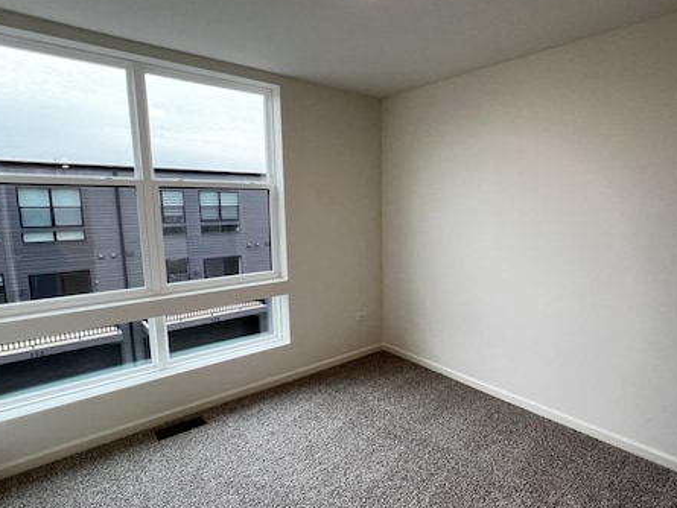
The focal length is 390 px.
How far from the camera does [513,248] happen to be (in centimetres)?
283

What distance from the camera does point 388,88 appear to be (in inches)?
140

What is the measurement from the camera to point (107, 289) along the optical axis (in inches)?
113

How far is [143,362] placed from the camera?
124 inches

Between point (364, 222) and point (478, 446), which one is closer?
point (478, 446)

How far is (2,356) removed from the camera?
2.69m

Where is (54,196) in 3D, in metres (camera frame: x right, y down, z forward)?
(-1.70, -0.35, 2.69)

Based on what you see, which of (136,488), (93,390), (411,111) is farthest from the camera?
(411,111)

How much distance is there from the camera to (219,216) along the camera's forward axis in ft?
10.8

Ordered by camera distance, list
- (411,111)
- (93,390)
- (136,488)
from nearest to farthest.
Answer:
1. (136,488)
2. (93,390)
3. (411,111)

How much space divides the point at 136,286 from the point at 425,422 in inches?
88.8

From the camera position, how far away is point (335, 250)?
380cm

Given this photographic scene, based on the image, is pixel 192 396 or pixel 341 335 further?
pixel 341 335

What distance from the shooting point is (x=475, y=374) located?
3.24m

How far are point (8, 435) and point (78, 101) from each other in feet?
6.68

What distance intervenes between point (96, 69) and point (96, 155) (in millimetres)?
552

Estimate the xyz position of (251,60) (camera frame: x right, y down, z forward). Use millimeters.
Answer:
(-593, -1399, 2980)

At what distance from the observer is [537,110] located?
2.58 meters

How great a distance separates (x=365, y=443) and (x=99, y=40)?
3.03 meters

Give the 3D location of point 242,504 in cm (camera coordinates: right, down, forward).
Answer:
(-48, 132, 215)

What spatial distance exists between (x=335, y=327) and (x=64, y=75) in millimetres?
2725

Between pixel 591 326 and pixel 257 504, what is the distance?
7.41ft
